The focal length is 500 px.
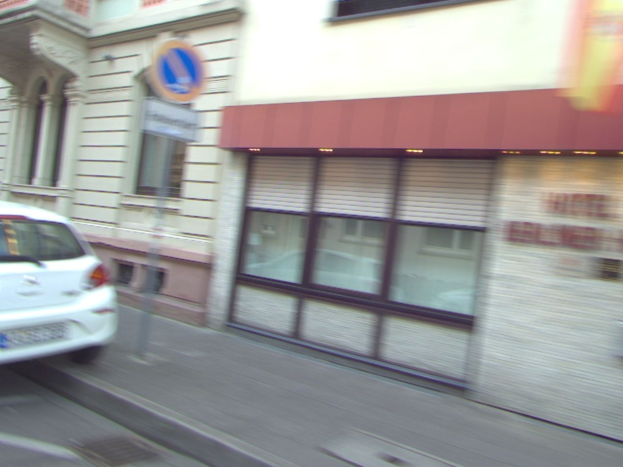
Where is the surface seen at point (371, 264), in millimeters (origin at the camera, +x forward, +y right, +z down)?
(6576, 798, 394)

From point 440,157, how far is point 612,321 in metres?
2.43

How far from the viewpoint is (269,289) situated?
23.1 feet

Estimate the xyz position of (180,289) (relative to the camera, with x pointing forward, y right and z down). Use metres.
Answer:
(7.86, -1.97, 0.84)

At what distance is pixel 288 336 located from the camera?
22.0 ft

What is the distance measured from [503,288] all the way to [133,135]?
6.98 meters

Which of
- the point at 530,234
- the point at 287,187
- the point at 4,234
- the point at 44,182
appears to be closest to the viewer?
the point at 530,234

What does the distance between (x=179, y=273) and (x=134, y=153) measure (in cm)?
259

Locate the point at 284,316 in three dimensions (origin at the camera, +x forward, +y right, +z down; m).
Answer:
(6.80, -0.36, 1.09)

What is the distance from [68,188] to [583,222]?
29.2ft

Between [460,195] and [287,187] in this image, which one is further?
[287,187]

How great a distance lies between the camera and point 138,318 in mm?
7582

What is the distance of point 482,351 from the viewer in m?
5.02

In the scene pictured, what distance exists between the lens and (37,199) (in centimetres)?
1091

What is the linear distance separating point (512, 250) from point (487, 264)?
0.33 metres

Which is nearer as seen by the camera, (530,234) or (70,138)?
(530,234)

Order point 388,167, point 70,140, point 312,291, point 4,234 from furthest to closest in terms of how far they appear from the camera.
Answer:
point 70,140 > point 312,291 > point 388,167 > point 4,234

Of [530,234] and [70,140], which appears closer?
[530,234]

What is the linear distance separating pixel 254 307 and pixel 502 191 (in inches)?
147

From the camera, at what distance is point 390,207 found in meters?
5.97

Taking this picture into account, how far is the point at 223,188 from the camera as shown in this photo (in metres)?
7.65

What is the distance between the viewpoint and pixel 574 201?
4660 millimetres

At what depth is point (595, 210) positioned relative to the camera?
456cm
